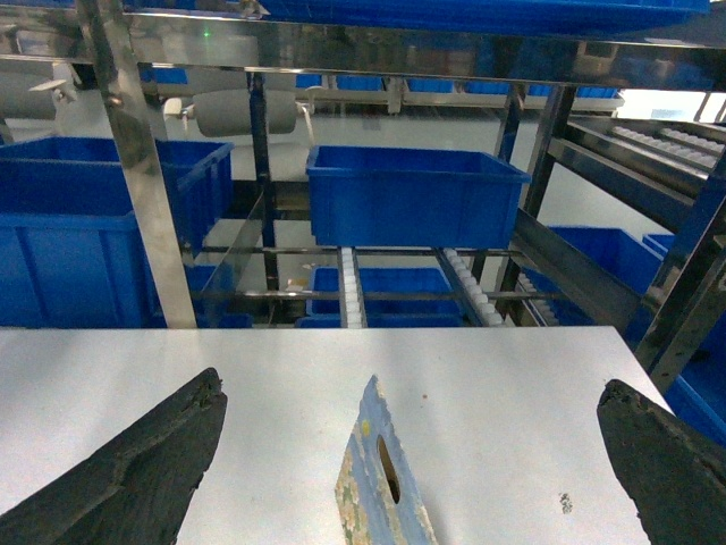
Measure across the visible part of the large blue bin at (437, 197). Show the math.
Physical size ≈ 43.4 cm
Endpoints: (310, 195), (518, 199)
Size in the image = √((518 - 310)² + (199 - 195)²) = 208 px
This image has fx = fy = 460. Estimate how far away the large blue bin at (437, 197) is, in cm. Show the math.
Distance = focal length · physical size / size in the image = 460 · 43.4 / 208 = 96.0 cm
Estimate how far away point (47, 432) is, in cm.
44.1
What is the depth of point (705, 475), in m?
0.073
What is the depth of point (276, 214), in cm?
122.6
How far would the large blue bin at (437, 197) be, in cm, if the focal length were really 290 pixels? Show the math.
Distance = focal length · physical size / size in the image = 290 · 43.4 / 208 = 60.5 cm
